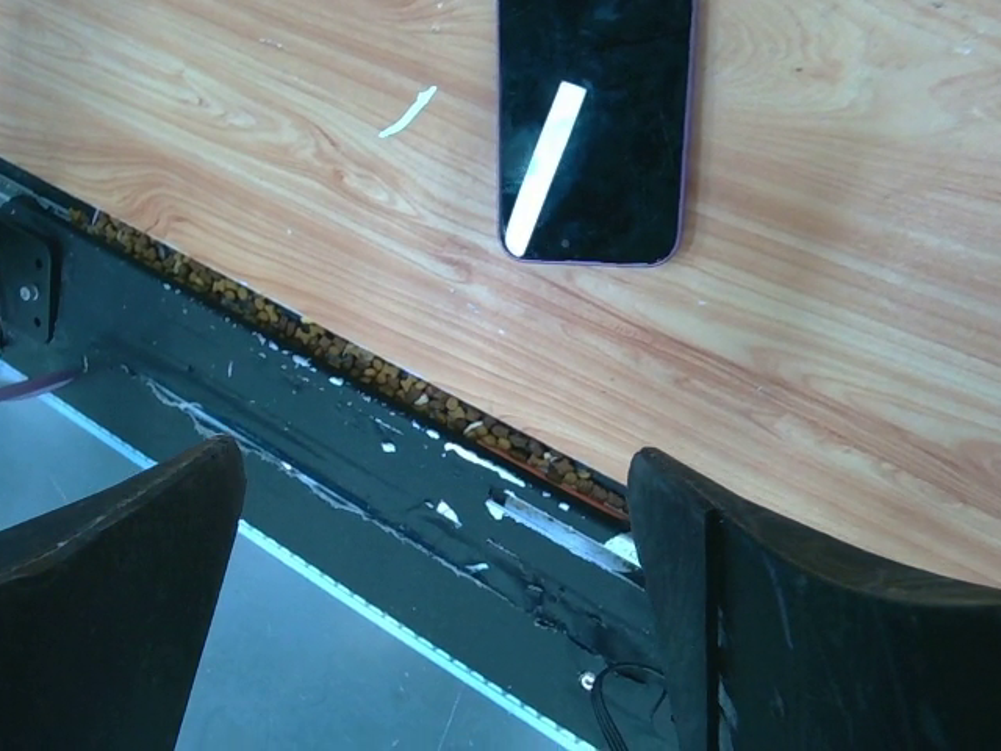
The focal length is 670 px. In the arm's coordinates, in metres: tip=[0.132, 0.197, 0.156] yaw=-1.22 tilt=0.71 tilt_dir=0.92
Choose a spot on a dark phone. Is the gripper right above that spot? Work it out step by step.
Dark phone: pixel (591, 53)
Where the gripper would land: (598, 322)
Error right in the picture ~ -0.005 m
Error up in the picture ~ 0.100 m
Picture right, in the arm's axes = (cos(yaw), sin(yaw)) = (cos(-1.22), sin(-1.22)) = (0.344, -0.939)
Picture up, in the arm's axes = (-sin(yaw), cos(yaw)) = (0.939, 0.344)
Move = error right * picture right + error up * picture up = -0.005 * (0.344, -0.939) + 0.100 * (0.939, 0.344) = (0.092, 0.039) m
New position = tip + move = (0.132, 0.197) + (0.092, 0.039) = (0.224, 0.236) m
Length of the move = sqrt(0.092**2 + 0.039**2) = 0.100 m
Lined up (within 0.02 m)? 0.100 >= 0.02, so no
